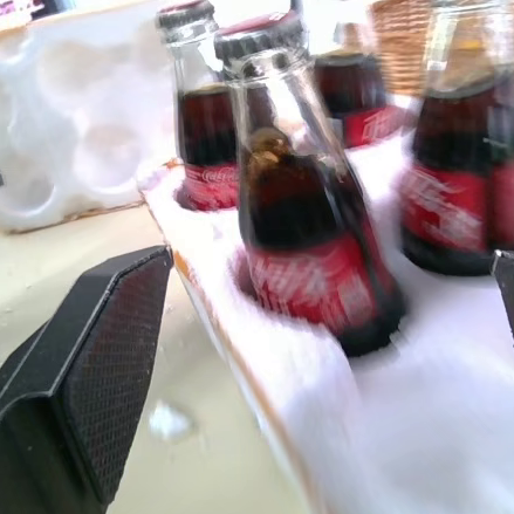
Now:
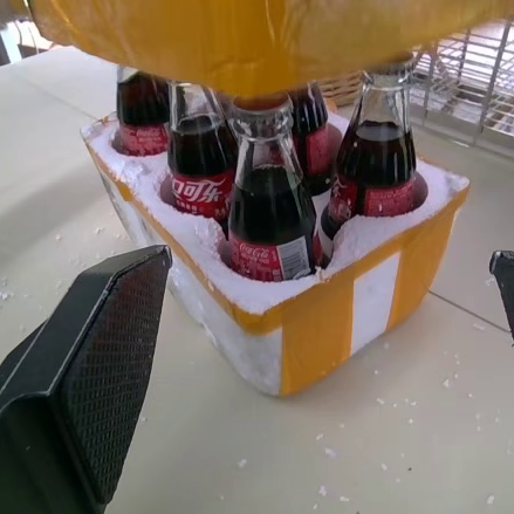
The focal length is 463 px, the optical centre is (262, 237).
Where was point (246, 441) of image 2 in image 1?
out of view
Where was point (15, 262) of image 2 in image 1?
hidden
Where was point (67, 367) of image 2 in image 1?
on the gripper
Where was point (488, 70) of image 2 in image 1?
out of view
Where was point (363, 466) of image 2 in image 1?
out of view
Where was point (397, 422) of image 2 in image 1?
out of view
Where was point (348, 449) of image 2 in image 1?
out of view
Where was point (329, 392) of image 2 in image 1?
out of view
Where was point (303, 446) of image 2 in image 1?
out of view
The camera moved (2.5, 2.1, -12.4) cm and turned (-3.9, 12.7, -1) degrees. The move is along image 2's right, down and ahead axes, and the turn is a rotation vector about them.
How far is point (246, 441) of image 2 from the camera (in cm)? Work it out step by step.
Same point in image 1: out of view, so can't triangulate
Depth by eye ≈ 27.1 cm
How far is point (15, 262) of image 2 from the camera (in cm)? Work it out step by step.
Same point in image 1: hidden, so can't triangulate
Depth by eye ≈ 41.0 cm
